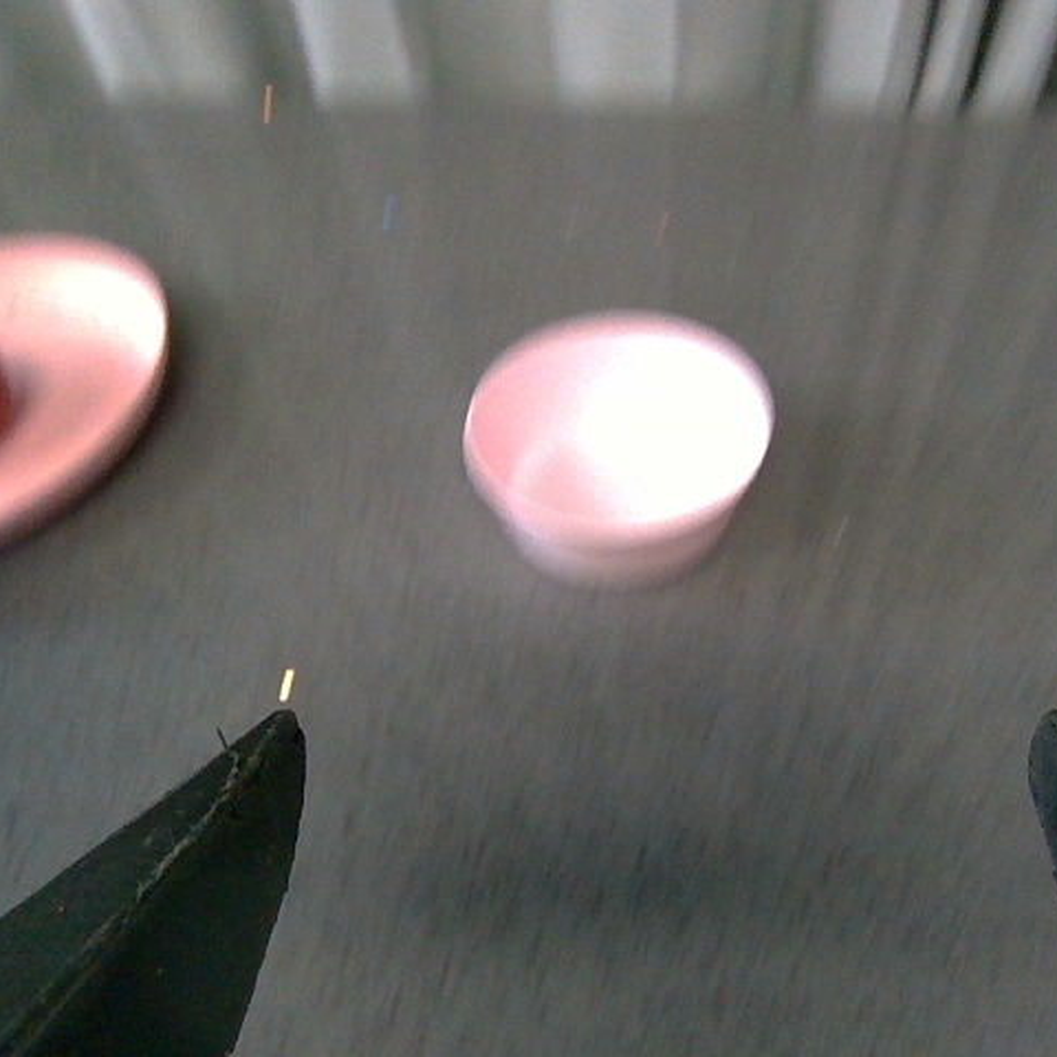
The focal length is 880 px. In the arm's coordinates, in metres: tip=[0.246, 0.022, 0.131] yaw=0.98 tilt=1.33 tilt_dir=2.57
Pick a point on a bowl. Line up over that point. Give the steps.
Bowl: at (617, 434)
Going straight down, the gripper lands: below the picture
Error right in the picture: about -0.008 m
Error up in the picture: about 0.258 m
Picture right, in the arm's axes = (cos(yaw), sin(yaw)) = (cos(0.98), sin(0.98)) = (0.557, 0.830)
Picture up, in the arm's axes = (-sin(yaw), cos(yaw)) = (-0.830, 0.557)
Move = error right * picture right + error up * picture up = -0.008 * (0.557, 0.830) + 0.258 * (-0.830, 0.557) = (-0.219, 0.137) m
Target = tip + move = (0.246, 0.022) + (-0.219, 0.137) = (0.027, 0.159) m
Distance to move = sqrt((-0.219)^2 + 0.137^2) = 0.258 m
Lined up already (within 0.02 m)? 0.258 >= 0.02, so no
